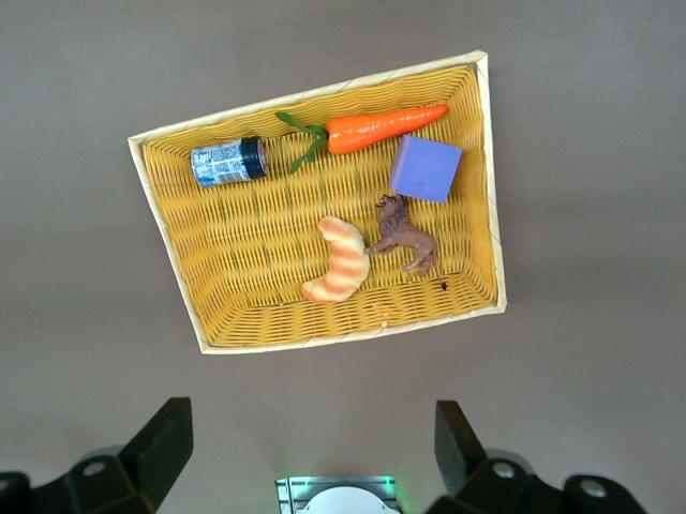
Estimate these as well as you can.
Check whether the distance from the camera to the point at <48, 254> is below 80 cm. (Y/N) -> Y
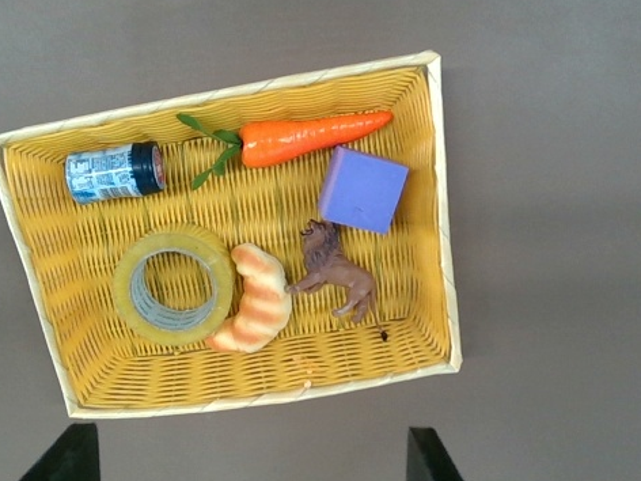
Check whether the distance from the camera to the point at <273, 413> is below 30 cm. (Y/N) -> N
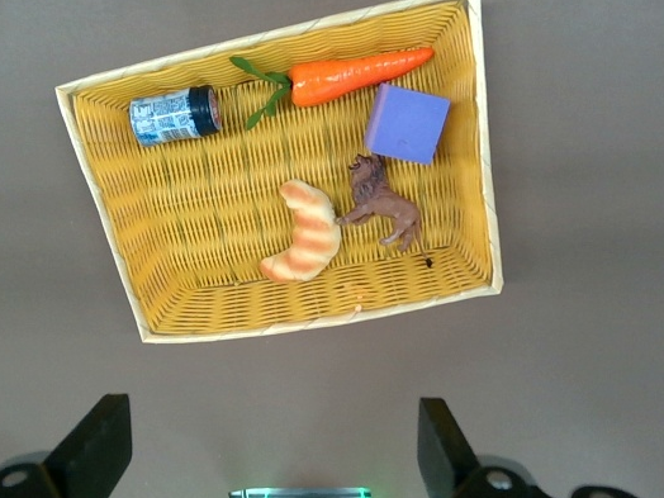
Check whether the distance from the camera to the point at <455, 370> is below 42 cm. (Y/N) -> N
